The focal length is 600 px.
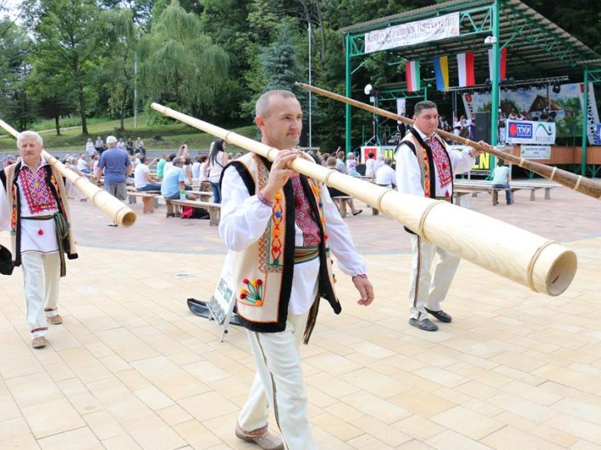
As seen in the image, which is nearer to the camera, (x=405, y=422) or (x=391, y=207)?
(x=391, y=207)

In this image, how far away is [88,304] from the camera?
6.39 meters

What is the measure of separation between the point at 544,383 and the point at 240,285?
242 cm

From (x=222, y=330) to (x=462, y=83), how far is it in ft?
73.1

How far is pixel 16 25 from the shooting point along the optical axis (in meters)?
40.8

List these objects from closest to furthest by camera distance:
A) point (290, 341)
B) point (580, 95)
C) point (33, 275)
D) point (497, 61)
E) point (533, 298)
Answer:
point (290, 341) → point (33, 275) → point (533, 298) → point (497, 61) → point (580, 95)

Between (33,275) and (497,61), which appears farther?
(497,61)

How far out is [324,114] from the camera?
118 ft

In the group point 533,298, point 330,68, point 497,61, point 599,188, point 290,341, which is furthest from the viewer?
point 330,68

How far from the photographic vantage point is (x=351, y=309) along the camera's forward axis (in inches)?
237

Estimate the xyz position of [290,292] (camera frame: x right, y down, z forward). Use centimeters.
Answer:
(-5, 31, 279)

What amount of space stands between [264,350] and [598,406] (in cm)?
226

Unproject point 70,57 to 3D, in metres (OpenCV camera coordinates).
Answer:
(-15.92, -11.60, 41.87)

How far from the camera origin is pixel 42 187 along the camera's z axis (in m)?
5.23

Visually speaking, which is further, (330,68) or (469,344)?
(330,68)

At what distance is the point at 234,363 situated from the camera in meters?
4.55

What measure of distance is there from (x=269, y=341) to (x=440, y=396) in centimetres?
164

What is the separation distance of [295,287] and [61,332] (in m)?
3.45

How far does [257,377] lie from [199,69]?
40078mm

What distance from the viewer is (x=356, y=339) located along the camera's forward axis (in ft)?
16.6

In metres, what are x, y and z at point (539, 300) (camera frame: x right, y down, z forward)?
(2.49, 0.79, 6.12)

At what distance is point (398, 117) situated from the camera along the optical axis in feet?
15.7

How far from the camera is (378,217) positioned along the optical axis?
13.4 meters
